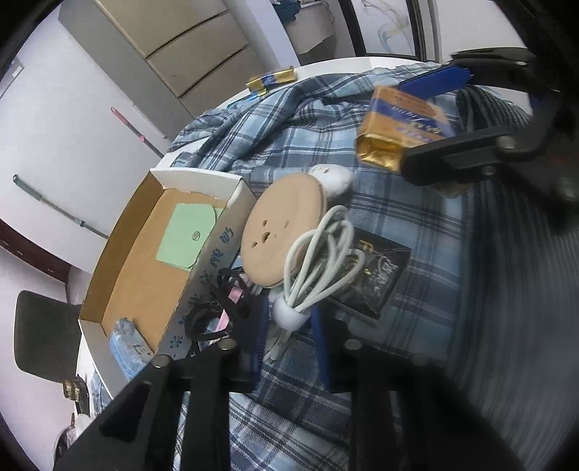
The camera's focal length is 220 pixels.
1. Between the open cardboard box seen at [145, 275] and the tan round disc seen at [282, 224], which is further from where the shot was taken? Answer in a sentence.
Ranking the tan round disc seen at [282, 224] and the open cardboard box seen at [145, 275] by depth, the farther comes out as the open cardboard box.
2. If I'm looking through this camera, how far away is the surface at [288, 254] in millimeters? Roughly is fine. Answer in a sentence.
Seen from the camera, the surface at [288, 254] lies at a depth of 127 mm.
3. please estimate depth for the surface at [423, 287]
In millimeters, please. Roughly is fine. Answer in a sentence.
Measured from the camera, the surface at [423, 287] is 123 mm away.
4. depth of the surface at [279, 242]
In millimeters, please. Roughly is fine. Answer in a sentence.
In this image, the depth of the surface at [279, 242] is roughly 138 mm.
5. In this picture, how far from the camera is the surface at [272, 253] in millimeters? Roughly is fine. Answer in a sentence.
Measured from the camera, the surface at [272, 253] is 140 mm away.
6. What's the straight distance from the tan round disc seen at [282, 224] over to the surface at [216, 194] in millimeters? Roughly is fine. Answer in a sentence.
The estimated distance from the surface at [216, 194] to the tan round disc seen at [282, 224] is 111 mm.
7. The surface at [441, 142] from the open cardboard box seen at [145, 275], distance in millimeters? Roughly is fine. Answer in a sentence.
distance from the surface at [441, 142] to the open cardboard box seen at [145, 275] is roughly 288 mm
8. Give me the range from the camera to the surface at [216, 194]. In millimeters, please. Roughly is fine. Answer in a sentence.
The distance between the lens and the surface at [216, 194] is 218 mm.
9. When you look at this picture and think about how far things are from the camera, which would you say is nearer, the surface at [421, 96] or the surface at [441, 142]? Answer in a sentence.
Comparing the surface at [421, 96] with the surface at [441, 142], the nearer to the camera is the surface at [441, 142].
